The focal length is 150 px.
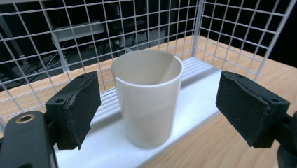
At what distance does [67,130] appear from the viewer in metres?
0.07

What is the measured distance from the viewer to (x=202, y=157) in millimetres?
194

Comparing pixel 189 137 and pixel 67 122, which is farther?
pixel 189 137

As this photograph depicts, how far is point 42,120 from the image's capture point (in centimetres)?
6.0

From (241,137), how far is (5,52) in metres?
1.97

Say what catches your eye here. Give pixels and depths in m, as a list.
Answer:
- plain white cup (147, 101): 0.136 m

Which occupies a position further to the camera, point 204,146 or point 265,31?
point 265,31

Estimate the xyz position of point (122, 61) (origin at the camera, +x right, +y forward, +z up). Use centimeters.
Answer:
(-2.9, 17.0, 2.6)

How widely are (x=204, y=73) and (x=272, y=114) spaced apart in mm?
267

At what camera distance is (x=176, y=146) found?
20.7cm

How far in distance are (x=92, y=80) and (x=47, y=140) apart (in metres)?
0.04

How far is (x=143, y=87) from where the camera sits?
12.7 cm

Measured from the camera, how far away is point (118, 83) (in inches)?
5.36

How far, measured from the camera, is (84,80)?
0.08m

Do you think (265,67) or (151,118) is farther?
(265,67)

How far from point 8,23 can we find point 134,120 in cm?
185.8

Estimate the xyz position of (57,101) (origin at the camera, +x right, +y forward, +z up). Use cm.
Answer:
(-4.0, 6.6, -0.7)

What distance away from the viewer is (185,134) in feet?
0.69
